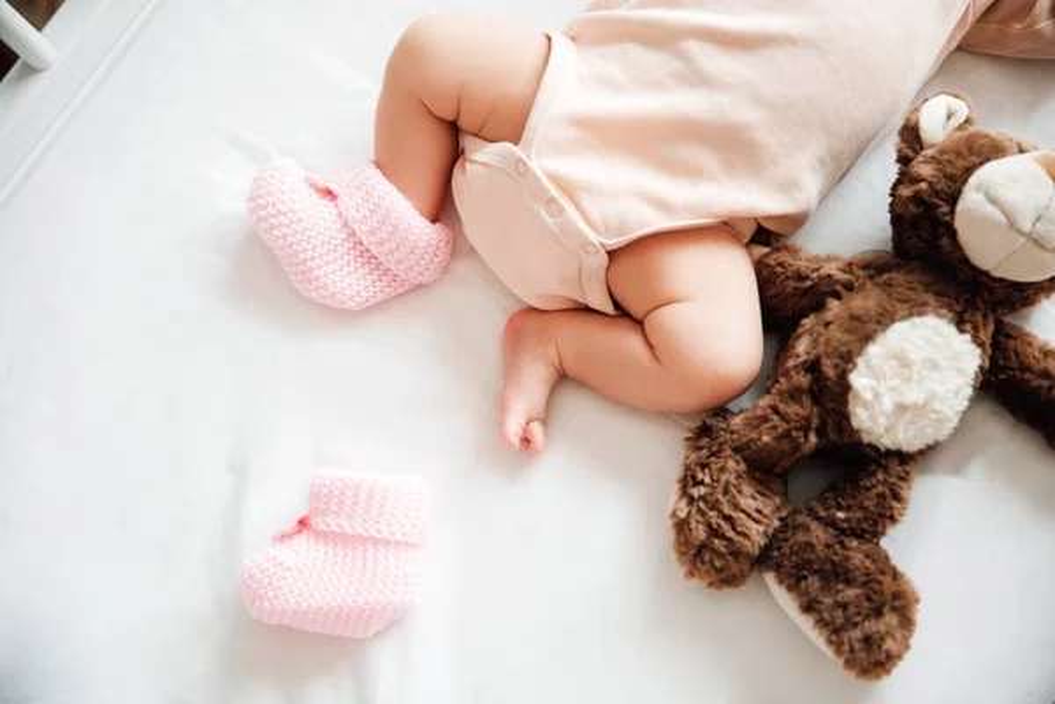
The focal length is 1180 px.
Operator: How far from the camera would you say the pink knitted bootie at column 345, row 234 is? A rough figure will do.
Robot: Roughly 61cm.
